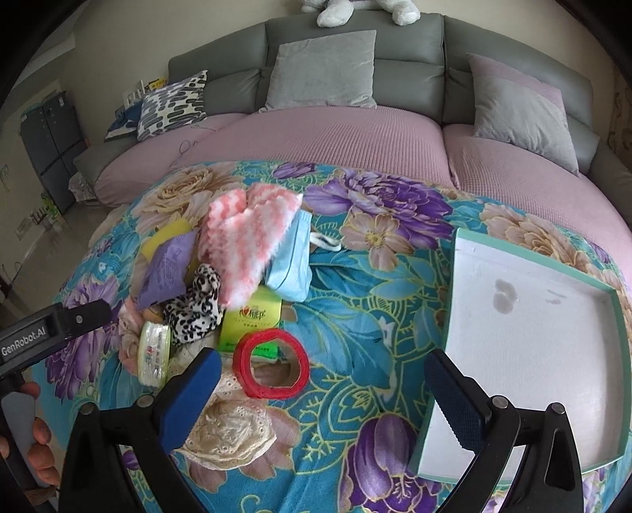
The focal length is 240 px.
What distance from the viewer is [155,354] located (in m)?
0.137

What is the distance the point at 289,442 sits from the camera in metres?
0.150

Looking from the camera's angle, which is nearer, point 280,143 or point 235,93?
point 280,143

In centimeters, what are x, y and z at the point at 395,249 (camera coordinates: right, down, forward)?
(8.2, -3.2, 25.4)

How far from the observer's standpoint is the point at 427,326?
197 millimetres

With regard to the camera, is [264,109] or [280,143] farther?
[264,109]

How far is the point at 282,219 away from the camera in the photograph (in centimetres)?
19.2

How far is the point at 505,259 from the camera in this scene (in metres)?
0.215

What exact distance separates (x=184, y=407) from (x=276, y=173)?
37.5 cm

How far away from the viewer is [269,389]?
6.00 inches

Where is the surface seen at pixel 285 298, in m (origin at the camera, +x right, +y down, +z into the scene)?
(-0.027, 0.016, 0.189)

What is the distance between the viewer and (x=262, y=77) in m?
0.793

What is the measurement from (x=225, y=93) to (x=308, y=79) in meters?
0.521

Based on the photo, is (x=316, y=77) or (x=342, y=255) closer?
(x=342, y=255)

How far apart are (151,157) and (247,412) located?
3.190 ft

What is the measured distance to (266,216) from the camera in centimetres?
19.6

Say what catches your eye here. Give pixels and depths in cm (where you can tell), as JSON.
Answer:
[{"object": "white tray", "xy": [529, 327]}, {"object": "leopard scrunchie", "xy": [197, 311], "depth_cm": 15.3}, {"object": "pink-and-white fluffy cloth", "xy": [247, 240], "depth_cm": 18.7}, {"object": "light blue mask", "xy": [290, 262], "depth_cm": 18.1}, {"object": "red ring", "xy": [271, 364]}]

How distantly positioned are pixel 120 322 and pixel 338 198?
30.5 cm
